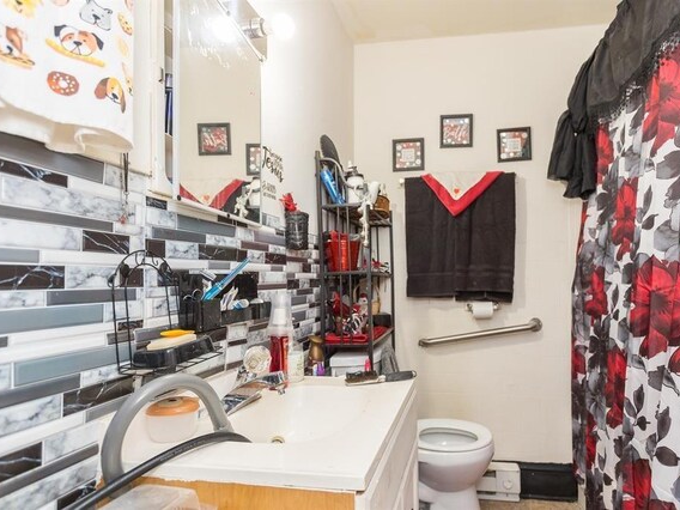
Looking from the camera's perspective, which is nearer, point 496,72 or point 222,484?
point 222,484

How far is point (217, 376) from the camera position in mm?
1154

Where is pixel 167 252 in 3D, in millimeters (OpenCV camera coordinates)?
(-359, -6, 960)

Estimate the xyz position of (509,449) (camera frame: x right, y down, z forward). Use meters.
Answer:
(0.90, 1.04, 2.50)

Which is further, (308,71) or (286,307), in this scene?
(308,71)

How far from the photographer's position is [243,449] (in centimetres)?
80

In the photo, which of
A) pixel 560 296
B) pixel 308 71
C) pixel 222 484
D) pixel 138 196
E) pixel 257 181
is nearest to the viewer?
pixel 222 484

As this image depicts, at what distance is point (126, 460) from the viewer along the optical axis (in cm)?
77

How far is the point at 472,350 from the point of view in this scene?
2558 millimetres

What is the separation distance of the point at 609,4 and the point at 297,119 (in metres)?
1.73

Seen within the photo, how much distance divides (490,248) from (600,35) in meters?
1.28

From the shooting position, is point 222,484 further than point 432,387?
No

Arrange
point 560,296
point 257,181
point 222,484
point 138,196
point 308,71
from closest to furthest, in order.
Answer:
point 222,484 → point 138,196 → point 257,181 → point 308,71 → point 560,296

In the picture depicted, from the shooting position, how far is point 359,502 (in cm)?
69

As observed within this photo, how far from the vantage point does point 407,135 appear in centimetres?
266

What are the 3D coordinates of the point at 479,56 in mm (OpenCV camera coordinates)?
(773, -1099, 2595)

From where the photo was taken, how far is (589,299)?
6.92 feet

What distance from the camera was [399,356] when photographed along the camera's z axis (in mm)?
2619

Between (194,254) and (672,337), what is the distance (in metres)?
1.22

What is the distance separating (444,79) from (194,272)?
210cm

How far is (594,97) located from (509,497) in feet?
6.42

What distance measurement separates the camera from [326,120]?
2.11 meters

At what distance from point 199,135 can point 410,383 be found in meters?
0.85
